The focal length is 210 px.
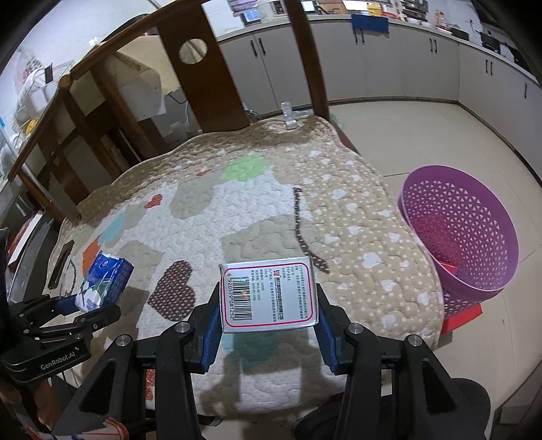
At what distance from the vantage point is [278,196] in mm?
256

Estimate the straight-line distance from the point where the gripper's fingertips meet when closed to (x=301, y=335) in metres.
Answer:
0.056

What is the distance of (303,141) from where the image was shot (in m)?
0.323

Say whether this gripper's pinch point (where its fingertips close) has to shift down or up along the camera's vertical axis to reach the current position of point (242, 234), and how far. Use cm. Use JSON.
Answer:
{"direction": "up", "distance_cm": 3.6}

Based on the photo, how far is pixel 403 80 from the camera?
42.30 inches

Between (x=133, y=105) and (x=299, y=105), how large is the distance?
1.399 meters

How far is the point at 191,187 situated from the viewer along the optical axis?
1.104ft

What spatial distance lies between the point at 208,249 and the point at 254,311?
6.26 inches

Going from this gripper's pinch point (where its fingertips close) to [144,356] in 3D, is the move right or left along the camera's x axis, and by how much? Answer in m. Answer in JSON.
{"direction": "left", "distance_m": 0.049}

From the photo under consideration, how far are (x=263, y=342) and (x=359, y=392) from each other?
0.409ft

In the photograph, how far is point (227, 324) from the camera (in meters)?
0.089

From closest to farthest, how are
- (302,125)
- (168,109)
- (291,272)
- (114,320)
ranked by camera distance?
1. (291,272)
2. (114,320)
3. (302,125)
4. (168,109)

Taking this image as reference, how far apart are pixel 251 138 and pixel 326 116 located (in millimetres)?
149

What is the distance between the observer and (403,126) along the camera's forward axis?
3.289 ft

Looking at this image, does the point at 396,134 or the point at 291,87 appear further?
the point at 291,87

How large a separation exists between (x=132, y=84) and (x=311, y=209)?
41.8cm

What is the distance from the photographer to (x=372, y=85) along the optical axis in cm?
117.4

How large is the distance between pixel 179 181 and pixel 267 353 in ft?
1.117

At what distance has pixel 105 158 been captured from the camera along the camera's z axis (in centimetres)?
33.0

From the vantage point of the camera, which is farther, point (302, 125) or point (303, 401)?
point (302, 125)

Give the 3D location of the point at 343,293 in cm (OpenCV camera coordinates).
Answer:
(6.3, 4.9, 15.8)

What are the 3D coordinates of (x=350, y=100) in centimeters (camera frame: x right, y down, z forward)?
(66.3, -105.7, 131.0)

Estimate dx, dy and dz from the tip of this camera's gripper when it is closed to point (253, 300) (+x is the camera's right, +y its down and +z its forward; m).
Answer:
(-0.007, -0.006, -0.036)

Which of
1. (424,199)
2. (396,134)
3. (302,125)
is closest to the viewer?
(424,199)

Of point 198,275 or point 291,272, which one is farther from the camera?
point 198,275

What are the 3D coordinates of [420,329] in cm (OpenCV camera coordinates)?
(12.6, 7.9, 12.3)

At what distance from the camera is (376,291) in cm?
14.9
